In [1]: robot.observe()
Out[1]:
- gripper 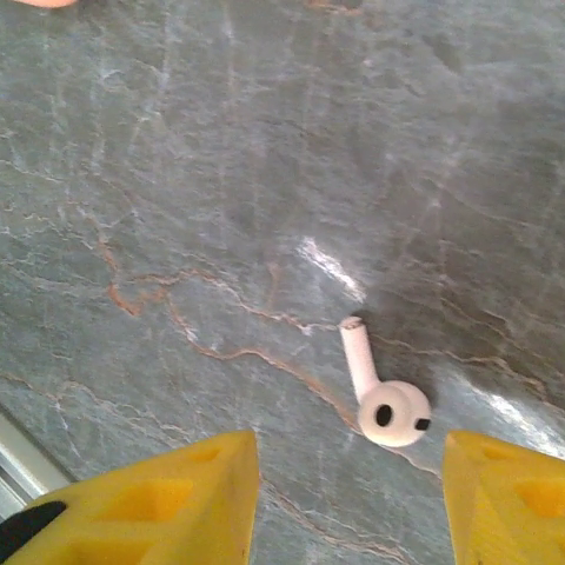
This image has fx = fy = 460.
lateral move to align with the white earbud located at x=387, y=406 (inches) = right: 0.4
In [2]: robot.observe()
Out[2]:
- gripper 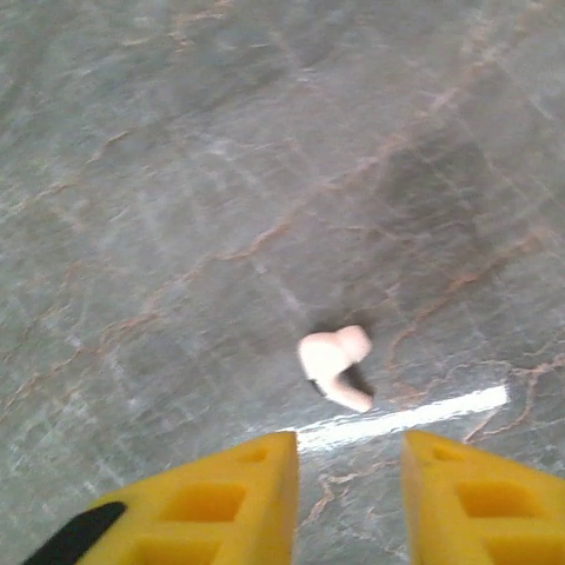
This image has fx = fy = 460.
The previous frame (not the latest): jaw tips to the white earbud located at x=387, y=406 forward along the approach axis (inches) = 0.7
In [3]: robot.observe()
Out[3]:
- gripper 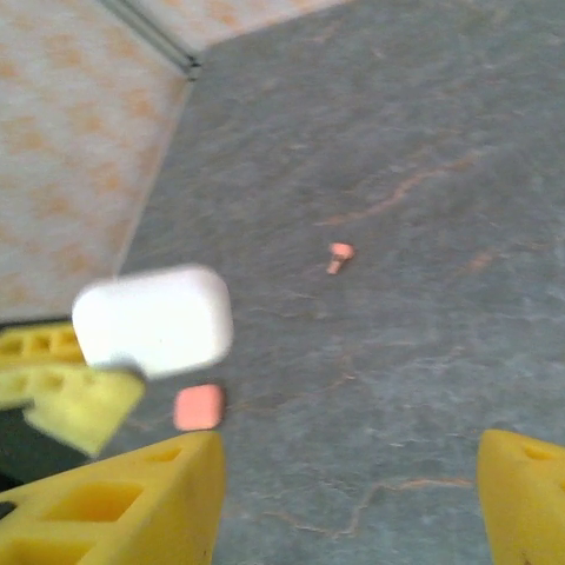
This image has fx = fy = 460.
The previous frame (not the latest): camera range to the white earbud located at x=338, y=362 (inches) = 5.7
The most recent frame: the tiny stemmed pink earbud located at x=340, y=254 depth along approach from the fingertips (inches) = 13.4
